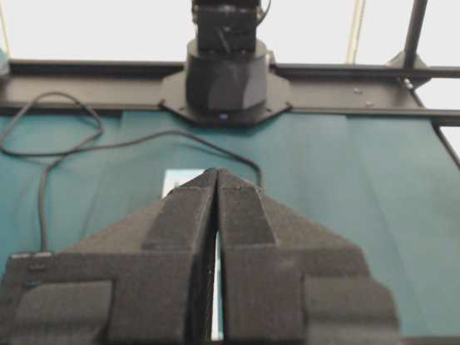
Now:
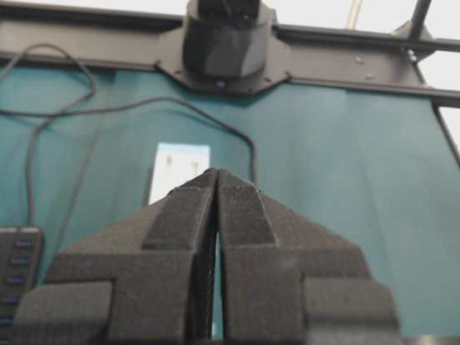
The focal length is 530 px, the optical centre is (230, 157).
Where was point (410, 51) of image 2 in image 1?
[406, 79]
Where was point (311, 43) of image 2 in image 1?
[309, 78]
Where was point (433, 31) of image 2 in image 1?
[426, 60]
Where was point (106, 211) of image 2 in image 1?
hidden
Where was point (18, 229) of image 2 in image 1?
[32, 255]
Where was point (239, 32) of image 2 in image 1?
[238, 65]
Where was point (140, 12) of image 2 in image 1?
[143, 60]
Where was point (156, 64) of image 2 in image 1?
[161, 103]
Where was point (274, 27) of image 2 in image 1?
[272, 65]
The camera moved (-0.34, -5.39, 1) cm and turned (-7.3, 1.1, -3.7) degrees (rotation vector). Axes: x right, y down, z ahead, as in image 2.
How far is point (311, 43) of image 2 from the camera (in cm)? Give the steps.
Same point in image 1: (309, 78)
Lens distortion: small
With the camera's turn undone = (309, 78) rotated by (7.3, -1.1, 3.7) degrees = (308, 13)
Shift in y = 13 - 43 = -30 px
Pixels from centre = 13 - 157 = -144 px
Depth = (focal length * move down - pixels from centre * move ahead) / shift = (530 * (-5.39) - (-144) * 1) / (-30) = (-2856.7 - (-144)) / (-30) = -2712.7 / (-30) = 90.4 cm
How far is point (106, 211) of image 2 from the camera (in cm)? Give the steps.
Same point in image 1: hidden, so can't triangulate
Estimated depth ≈ 56.6 cm
